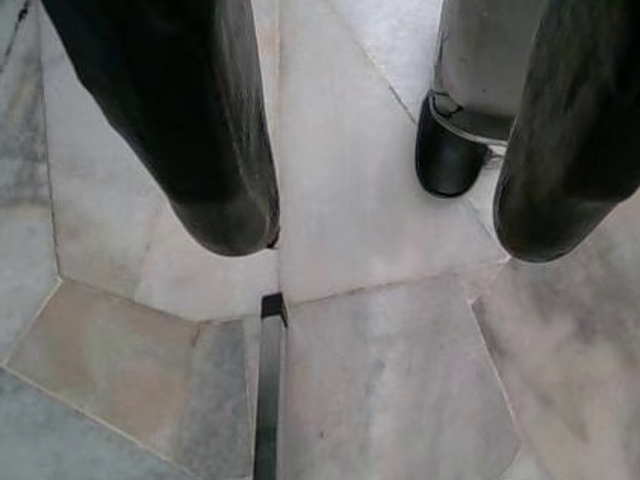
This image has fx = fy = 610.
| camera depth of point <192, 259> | 0.639 meters. |
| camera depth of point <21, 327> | 0.648 meters. |
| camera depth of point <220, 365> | 0.630 meters. |
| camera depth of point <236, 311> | 0.632 meters. |
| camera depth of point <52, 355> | 0.644 meters. |
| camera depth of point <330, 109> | 0.623 meters. |
